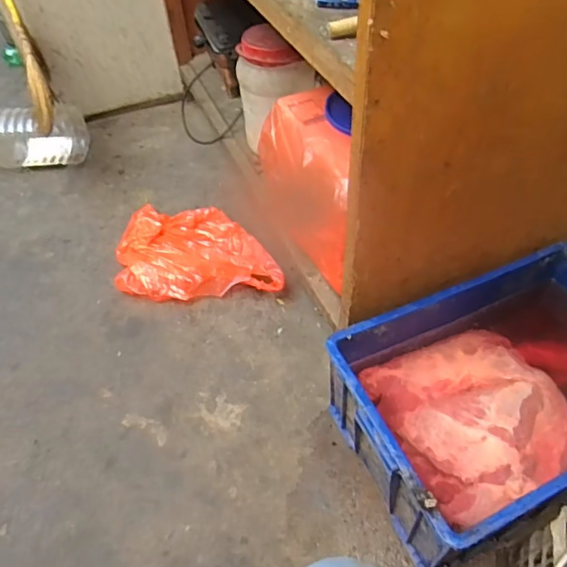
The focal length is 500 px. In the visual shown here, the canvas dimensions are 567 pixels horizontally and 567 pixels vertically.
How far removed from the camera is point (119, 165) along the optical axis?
1542 mm

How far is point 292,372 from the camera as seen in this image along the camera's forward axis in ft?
3.393

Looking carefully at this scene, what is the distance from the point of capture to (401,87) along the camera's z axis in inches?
21.84

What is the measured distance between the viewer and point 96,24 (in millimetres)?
1492

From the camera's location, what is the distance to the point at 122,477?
0.902m

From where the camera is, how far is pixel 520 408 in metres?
0.805

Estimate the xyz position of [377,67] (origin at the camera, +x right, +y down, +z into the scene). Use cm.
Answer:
(9.9, -22.5, 53.0)

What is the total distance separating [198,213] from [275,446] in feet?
2.110

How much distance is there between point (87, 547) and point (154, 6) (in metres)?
1.416

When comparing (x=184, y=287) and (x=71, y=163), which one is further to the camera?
(x=71, y=163)

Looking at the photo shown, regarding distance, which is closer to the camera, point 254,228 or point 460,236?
point 460,236

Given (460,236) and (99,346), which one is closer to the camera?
(460,236)

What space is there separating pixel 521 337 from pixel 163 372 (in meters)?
0.746

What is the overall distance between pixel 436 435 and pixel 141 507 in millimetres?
518

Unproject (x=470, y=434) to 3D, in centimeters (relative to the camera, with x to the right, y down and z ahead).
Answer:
(29.8, 24.2, 78.1)

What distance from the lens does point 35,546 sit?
837 mm

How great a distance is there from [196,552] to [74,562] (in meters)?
0.200

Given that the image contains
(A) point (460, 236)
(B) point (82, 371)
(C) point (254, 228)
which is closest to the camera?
(A) point (460, 236)

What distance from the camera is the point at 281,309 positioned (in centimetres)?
113.5

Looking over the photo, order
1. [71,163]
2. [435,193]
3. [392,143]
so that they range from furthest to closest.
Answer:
[71,163], [435,193], [392,143]

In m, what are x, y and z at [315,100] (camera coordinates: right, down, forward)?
(0.058, -0.324, 0.903)

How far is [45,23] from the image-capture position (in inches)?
56.60

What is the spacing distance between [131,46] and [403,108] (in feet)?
4.144
